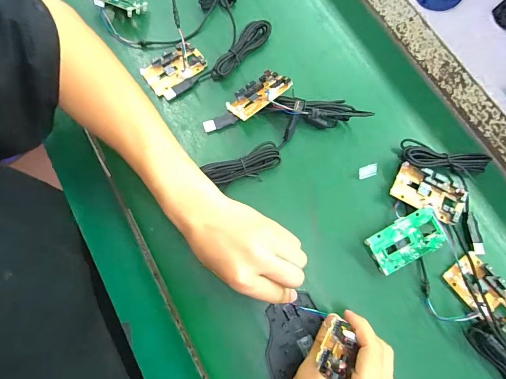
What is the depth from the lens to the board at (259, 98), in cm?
38.3
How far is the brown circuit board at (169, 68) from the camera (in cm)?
40.3
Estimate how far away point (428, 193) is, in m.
0.34
